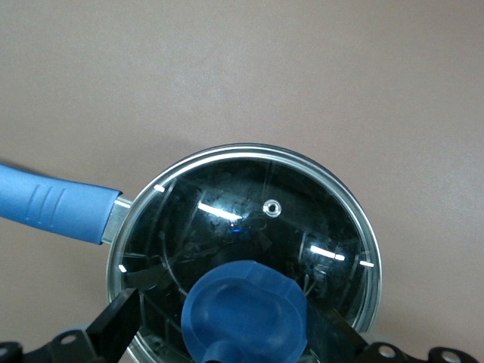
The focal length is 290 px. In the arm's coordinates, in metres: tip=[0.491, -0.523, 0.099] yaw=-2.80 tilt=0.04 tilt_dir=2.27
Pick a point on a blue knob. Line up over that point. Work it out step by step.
Blue knob: pixel (246, 310)
Spot straight below the gripper: (225, 295)
Error right in the picture ≈ 0.011 m
Error up in the picture ≈ 0.006 m, ignoring height (the point only appears below the landing spot because of the viewpoint)
Picture right, in the arm's axes = (cos(yaw), sin(yaw)) = (cos(-2.80), sin(-2.80)) = (-0.942, -0.335)
Picture up, in the arm's axes = (-sin(yaw), cos(yaw)) = (0.335, -0.942)
Move = error right × picture right + error up × picture up = 0.011 × (-0.942, -0.335) + 0.006 × (0.335, -0.942) = (-0.008, -0.009) m
New position = tip + move = (0.491, -0.523) + (-0.008, -0.009) = (0.483, -0.532) m
Distance to move = √((-0.008)² + (-0.009)²) = 0.012 m
Lined up already (within 0.02 m)? 0.012 < 0.02, so yes
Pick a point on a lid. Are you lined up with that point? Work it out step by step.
Lid: pixel (249, 208)
Spot straight below the gripper: (225, 295)
Error right in the picture ≈ 0.014 m
Error up in the picture ≈ 0.046 m
Picture right, in the arm's axes = (cos(yaw), sin(yaw)) = (cos(-2.80), sin(-2.80)) = (-0.942, -0.335)
Picture up, in the arm's axes = (-sin(yaw), cos(yaw)) = (0.335, -0.942)
Move = error right × picture right + error up × picture up = 0.014 × (-0.942, -0.335) + 0.046 × (0.335, -0.942) = (0.002, -0.048) m
New position = tip + move = (0.491, -0.523) + (0.002, -0.048) = (0.493, -0.571) m
Distance to move = √(0.002² + (-0.048)²) = 0.048 m
Lined up (within 0.02 m)? 0.048 ≥ 0.02, so no
